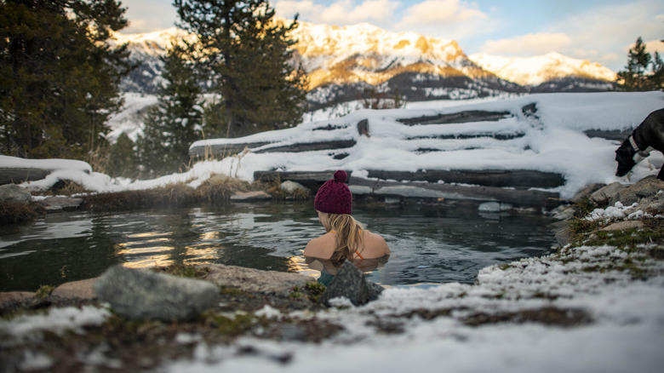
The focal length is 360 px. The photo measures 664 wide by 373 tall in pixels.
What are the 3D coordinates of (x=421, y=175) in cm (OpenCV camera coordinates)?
(208, -27, 832)

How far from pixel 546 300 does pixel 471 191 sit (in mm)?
6297

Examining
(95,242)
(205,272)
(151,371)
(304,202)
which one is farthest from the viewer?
(304,202)

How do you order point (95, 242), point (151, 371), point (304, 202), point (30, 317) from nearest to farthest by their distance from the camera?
1. point (151, 371)
2. point (30, 317)
3. point (95, 242)
4. point (304, 202)

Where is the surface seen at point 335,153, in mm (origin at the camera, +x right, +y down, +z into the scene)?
(118, -1010, 11055)

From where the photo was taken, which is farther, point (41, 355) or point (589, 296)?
point (589, 296)

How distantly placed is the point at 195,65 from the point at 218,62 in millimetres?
1068

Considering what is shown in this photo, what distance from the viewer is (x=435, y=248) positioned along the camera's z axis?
4477mm

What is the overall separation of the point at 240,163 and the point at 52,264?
8228 millimetres

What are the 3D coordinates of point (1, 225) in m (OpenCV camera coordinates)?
(-5.35, 0.63, 5.80)

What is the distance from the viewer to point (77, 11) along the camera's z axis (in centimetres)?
1116

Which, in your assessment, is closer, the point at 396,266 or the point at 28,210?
the point at 396,266

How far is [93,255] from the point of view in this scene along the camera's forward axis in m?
3.97

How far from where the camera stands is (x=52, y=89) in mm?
11531

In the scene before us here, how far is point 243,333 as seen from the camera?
1345 mm

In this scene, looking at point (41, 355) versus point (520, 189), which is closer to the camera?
point (41, 355)

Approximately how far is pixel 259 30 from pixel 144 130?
21367 millimetres

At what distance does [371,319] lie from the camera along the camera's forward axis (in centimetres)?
153

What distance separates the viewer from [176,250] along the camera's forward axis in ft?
14.0

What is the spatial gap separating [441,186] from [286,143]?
19.1 feet

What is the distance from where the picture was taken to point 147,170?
1291 inches

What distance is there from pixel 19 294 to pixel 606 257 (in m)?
3.90

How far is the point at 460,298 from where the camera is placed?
1777 millimetres
